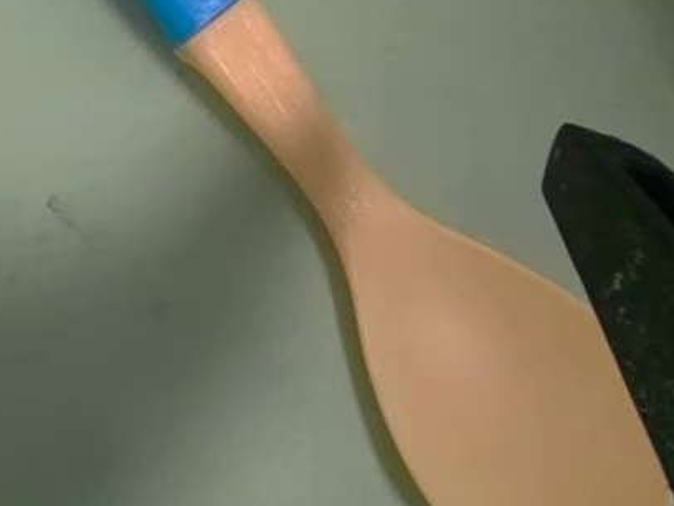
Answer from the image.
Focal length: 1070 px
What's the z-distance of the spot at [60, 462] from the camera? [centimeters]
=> 17.0cm
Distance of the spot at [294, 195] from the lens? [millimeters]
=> 178mm
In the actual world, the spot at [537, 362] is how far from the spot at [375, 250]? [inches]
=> 1.2in
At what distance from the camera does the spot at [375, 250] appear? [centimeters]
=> 17.7cm
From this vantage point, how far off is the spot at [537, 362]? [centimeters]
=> 18.4cm
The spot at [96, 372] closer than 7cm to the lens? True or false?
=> False
